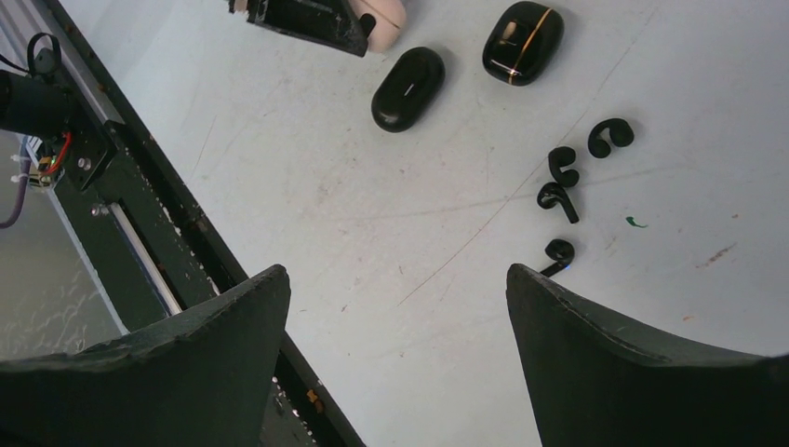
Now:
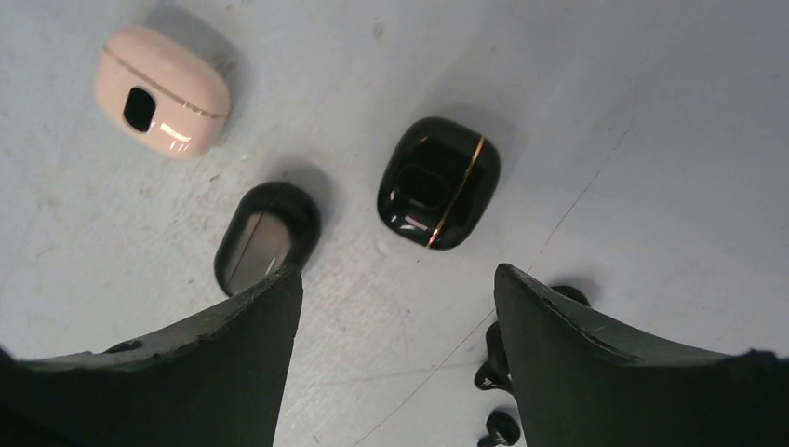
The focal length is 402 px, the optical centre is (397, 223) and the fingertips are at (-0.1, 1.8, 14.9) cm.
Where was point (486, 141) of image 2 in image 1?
[552, 10]
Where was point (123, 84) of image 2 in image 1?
[361, 11]
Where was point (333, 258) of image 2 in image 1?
[446, 108]
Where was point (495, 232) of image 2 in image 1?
[560, 85]
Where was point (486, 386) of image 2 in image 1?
[547, 203]
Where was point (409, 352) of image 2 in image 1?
[489, 184]
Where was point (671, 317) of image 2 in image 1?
[705, 150]
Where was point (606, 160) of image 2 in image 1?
[639, 32]
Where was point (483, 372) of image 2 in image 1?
[545, 190]
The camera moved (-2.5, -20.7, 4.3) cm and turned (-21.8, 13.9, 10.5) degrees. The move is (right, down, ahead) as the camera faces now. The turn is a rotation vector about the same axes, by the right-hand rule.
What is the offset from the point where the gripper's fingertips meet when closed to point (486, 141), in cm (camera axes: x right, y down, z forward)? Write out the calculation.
Match in image 1: (552, 10)
Lens distortion: small
Corrected for the turn = (552, 10) rotated by (21.8, -13.9, -10.5) degrees = (413, -252)
Disparity in y = -252 - 141 = -393 px
Pixels from centre = -252 - 223 = -475 px
Depth = (focal length * move down - pixels from centre * move ahead) / disparity = (402 * (-20.7) - (-475) * 4.3) / (-393) = (-8321.4 - (-2042.5)) / (-393) = -6278.9 / (-393) = 16.0 cm
Right of the camera = (x - centre x) * depth / focal length = (486 - 397) * 16.0 / 402 = 3.5 cm
Down from the camera = (y - centre y) * depth / focal length = (141 - 223) * 16.0 / 402 = -3.3 cm
Offset = (right, down, depth) - fingertips = (3.5, -3.3, 16.0) - (-0.1, 1.8, 14.9) = (3.6, -5.1, 1.1) cm
Between the fingers? no
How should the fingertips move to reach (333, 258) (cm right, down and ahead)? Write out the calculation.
Match in image 1: (446, 108)
Lens distortion: small
Corrected for the turn = (446, 108) rotated by (21.8, -13.9, -10.5) degrees = (304, -89)
Disparity in y = -89 - 258 = -347 px
Pixels from centre = -89 - 223 = -312 px
Depth = (focal length * move down - pixels from centre * move ahead) / disparity = (402 * (-20.7) - (-312) * 4.3) / (-347) = (-8321.4 - (-1341.6)) / (-347) = -6979.8 / (-347) = 20.1 cm
Right of the camera = (x - centre x) * depth / focal length = (333 - 397) * 20.1 / 402 = -3.2 cm
Down from the camera = (y - centre y) * depth / focal length = (258 - 223) * 20.1 / 402 = 1.8 cm
Offset = (right, down, depth) - fingertips = (-3.2, 1.8, 20.1) - (-0.1, 1.8, 14.9) = (-3.1, 0.0, 5.2) cm
Between the fingers? no
